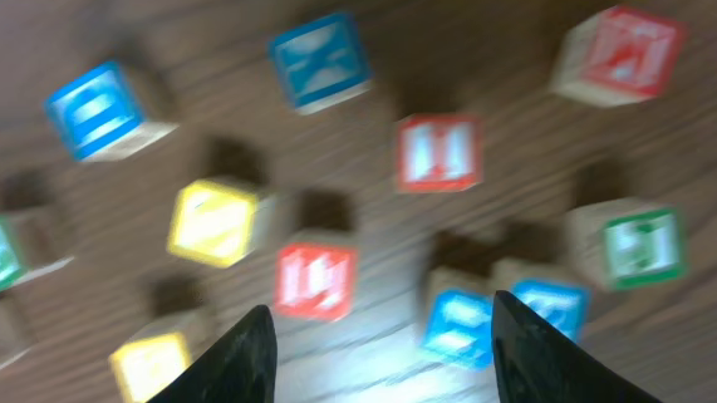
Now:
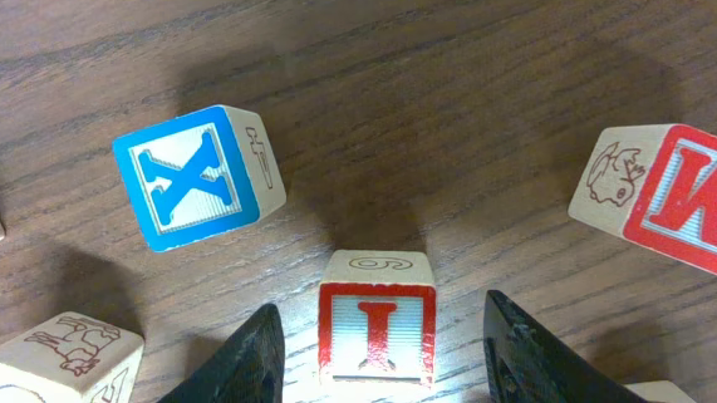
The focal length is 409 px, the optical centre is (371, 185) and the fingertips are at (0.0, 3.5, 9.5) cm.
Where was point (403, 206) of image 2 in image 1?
[450, 87]
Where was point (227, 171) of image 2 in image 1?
[344, 54]
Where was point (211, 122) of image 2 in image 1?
[335, 22]
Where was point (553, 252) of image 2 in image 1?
[544, 117]
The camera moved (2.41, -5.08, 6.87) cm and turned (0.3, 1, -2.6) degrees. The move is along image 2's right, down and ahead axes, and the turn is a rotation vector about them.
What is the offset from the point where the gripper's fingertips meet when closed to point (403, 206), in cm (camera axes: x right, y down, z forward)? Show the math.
In image 1: (450, 87)
Lens distortion: small
Without the rotation = (450, 87) rotated by (-0.3, -1, 2.6) degrees = (447, 93)
Disparity in y = 93 - 206 = -113 px
Pixels from centre = 93 - 185 = -92 px
Depth = (focal length · move down - pixels from centre · move ahead) / disparity = (409 · (-5.08) - (-92) · 6.87) / (-113) = (-2077.72 - (-632.04)) / (-113) = -1445.68 / (-113) = 12.8 cm
Right of the camera = (x - centre x) · depth / focal length = (403 - 371) · 12.8 / 409 = 1.0 cm
Down from the camera = (y - centre y) · depth / focal length = (206 - 185) · 12.8 / 409 = 0.7 cm
From the fingertips = (right, down, depth) - fingertips = (1.0, 0.7, 12.8) - (0.0, 3.5, 9.5) = (1.0, -2.8, 3.3) cm
Is that point where the fingertips would close? no
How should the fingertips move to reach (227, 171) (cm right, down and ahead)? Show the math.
In image 1: (344, 54)
Lens distortion: small
Without the rotation = (344, 54) rotated by (-0.3, -1, 2.6) degrees = (343, 55)
Disparity in x = 343 - 227 = 116 px
Pixels from centre = 343 - 371 = -28 px
Depth = (focal length · move right - pixels from centre · move ahead) / disparity = (409 · 2.41 - (-28) · 6.87) / 116 = (985.69 - (-192.36)) / 116 = 1178.05 / 116 = 10.2 cm
Right of the camera = (x - centre x) · depth / focal length = (227 - 371) · 10.2 / 409 = -3.6 cm
Down from the camera = (y - centre y) · depth / focal length = (171 - 185) · 10.2 / 409 = -0.3 cm
From the fingertips = (right, down, depth) - fingertips = (-3.6, -0.3, 10.2) - (0.0, 3.5, 9.5) = (-3.6, -3.8, 0.7) cm
Is that point where the fingertips would close? no
